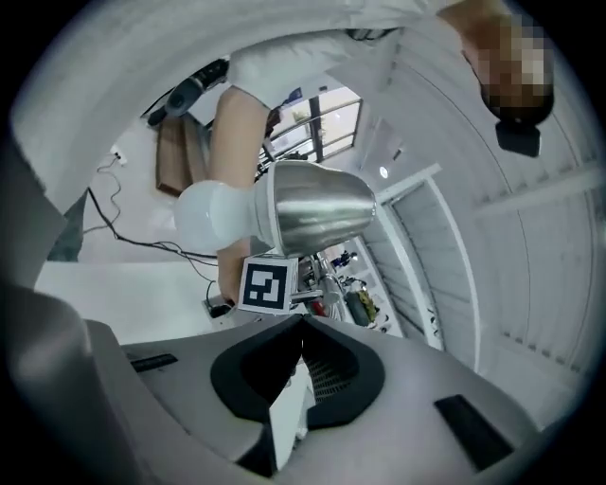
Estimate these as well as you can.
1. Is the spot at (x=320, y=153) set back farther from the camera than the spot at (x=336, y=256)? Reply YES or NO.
YES
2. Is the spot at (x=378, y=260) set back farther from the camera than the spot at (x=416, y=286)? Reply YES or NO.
YES
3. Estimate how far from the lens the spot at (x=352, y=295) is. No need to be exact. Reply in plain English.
The spot at (x=352, y=295) appears at a camera distance of 105 centimetres.
